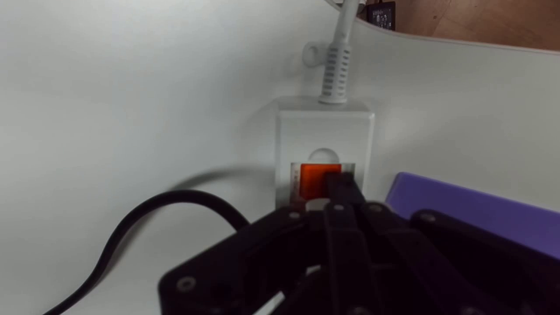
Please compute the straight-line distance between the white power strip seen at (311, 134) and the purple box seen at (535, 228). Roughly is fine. approximately 8 in
